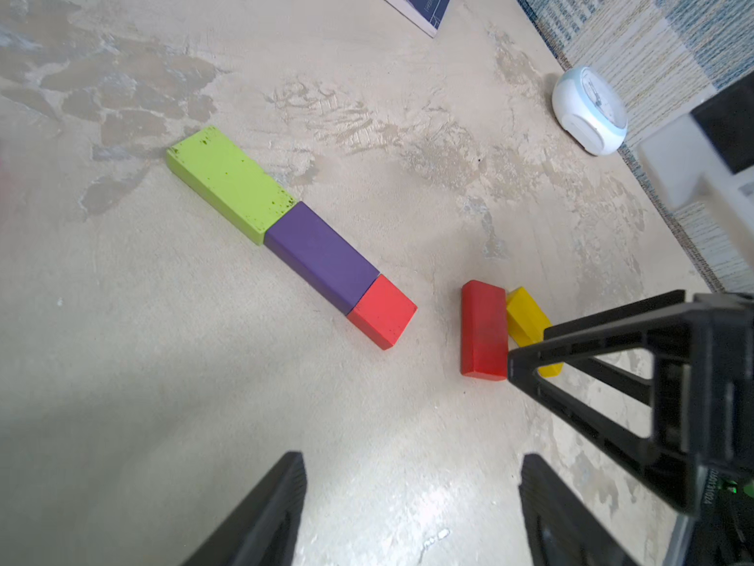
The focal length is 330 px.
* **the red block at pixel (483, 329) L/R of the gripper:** right
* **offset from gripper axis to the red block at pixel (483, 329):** 1.8 inches right / 1.5 inches down
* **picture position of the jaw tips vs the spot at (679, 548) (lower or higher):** higher
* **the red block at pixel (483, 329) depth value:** 8.9 inches
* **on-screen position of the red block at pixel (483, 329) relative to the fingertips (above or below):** above
